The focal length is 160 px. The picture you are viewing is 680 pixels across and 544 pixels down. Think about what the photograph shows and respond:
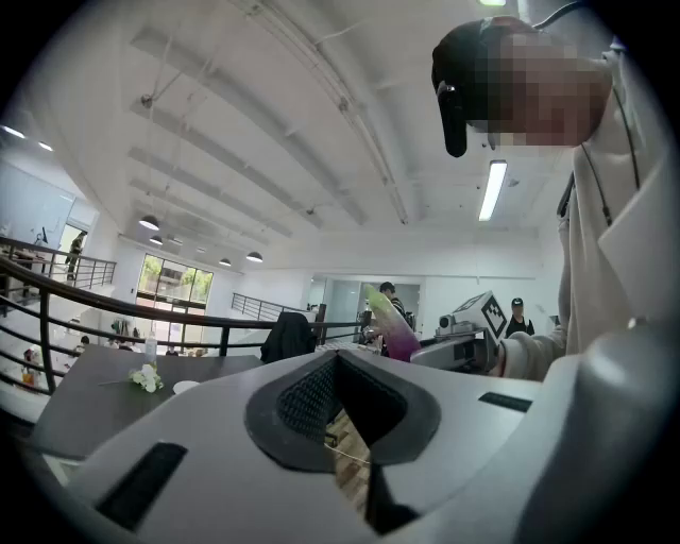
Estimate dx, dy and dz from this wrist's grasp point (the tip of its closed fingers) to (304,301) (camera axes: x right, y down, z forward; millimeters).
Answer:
(-1105, 920, 5086)

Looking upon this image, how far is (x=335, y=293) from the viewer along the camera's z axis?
20.418 ft

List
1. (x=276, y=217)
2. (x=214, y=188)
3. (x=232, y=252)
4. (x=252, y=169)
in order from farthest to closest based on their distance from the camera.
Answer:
(x=232, y=252) > (x=276, y=217) > (x=214, y=188) > (x=252, y=169)

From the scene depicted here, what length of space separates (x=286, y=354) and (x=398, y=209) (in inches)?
127.54

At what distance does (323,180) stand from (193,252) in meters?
6.323

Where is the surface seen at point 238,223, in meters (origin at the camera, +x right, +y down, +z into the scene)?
(-3.585, -1.748, 5.167)

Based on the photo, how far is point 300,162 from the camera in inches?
95.06

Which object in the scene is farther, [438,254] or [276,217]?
[276,217]

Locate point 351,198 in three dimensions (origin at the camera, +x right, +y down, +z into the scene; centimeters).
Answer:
(30.7, -167.8, 345.8)

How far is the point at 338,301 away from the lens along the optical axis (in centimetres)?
607.9

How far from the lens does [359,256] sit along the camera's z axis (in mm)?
4445

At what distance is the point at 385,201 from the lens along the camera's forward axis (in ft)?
10.882

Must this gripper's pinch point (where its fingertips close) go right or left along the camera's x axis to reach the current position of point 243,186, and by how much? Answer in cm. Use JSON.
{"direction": "left", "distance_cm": 237.3}

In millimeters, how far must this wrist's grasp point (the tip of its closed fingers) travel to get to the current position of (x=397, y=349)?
110

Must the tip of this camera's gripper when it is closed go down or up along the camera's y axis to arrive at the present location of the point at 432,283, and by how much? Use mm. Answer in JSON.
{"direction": "down", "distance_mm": 195}

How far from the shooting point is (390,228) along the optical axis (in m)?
4.045

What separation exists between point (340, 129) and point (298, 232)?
428.4 cm

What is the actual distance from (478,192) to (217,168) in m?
5.400

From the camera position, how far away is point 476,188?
2106 mm

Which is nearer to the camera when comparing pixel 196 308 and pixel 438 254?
pixel 438 254

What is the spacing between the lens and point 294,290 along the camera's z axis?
540.7 centimetres

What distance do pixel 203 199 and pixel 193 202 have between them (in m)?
0.581

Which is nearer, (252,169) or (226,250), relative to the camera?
(252,169)

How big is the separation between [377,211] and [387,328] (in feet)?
13.098

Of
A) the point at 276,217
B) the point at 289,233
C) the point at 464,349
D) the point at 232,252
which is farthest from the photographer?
the point at 232,252

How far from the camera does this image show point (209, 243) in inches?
230.54

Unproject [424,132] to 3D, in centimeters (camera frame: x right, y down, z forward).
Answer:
(114.7, -184.9, 157.3)
